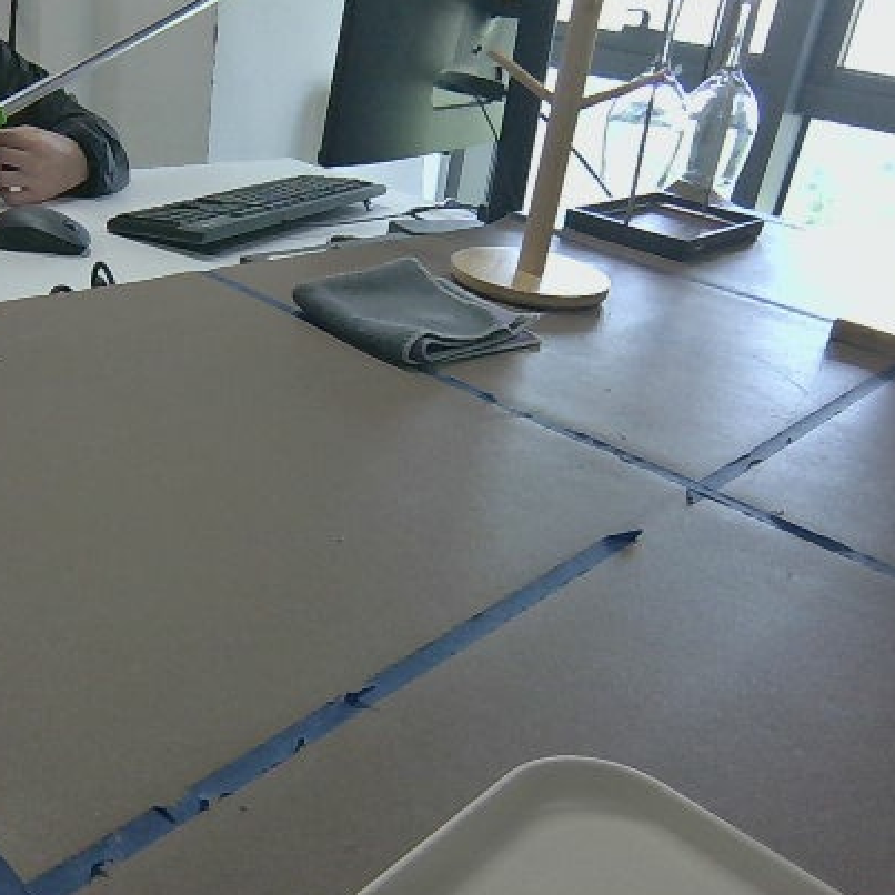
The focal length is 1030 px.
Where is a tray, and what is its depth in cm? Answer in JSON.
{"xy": [674, 227], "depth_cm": 102.5}
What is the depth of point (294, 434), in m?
0.529
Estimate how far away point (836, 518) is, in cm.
51.7
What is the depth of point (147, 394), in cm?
55.3
